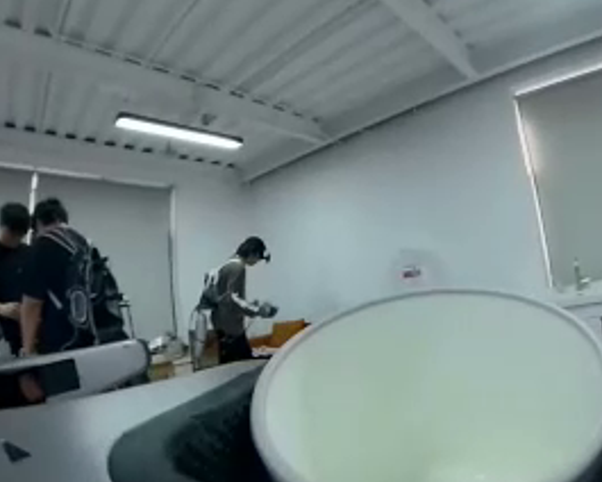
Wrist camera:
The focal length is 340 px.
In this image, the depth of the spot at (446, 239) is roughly 3.718 m.
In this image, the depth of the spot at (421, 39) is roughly 2.874 m.
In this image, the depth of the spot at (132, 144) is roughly 5.386 m.
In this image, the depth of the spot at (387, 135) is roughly 4.307 m.
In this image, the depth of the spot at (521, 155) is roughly 3.002 m.
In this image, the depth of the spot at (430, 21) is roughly 2.448 m.
